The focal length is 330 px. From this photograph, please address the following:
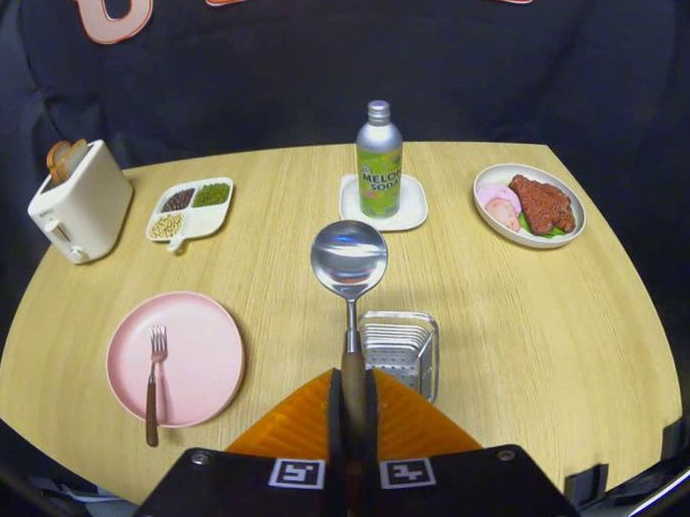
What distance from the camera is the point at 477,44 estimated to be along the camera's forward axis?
0.47 meters

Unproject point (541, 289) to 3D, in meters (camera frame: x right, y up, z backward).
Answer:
(0.258, -0.051, -0.375)

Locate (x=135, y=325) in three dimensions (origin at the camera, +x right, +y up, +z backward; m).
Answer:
(-0.285, -0.109, -0.372)

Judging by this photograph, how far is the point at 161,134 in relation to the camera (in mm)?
721

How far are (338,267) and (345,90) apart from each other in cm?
59.3

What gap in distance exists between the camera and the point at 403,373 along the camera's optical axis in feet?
1.02

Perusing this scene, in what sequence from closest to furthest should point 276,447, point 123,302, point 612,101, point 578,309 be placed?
point 276,447, point 578,309, point 123,302, point 612,101

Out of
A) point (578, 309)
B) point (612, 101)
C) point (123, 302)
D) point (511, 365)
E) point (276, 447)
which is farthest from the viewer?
point (612, 101)

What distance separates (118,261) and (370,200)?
0.45 metres

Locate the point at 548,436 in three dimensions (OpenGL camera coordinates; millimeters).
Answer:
(212, -223, -246)

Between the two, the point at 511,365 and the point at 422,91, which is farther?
the point at 422,91

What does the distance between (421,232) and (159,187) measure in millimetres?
561

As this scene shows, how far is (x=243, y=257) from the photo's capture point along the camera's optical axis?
18.49 inches

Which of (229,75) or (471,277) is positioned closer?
(471,277)

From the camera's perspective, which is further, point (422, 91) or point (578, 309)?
point (422, 91)

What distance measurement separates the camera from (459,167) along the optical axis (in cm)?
56.5

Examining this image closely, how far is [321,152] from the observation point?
65.3 cm

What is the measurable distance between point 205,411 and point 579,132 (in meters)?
0.95

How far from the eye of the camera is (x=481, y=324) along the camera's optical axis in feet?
1.17

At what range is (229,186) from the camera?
57.4 centimetres

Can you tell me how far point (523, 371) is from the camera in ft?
1.01

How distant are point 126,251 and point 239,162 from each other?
0.32m

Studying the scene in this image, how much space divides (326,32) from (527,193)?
1.660 feet
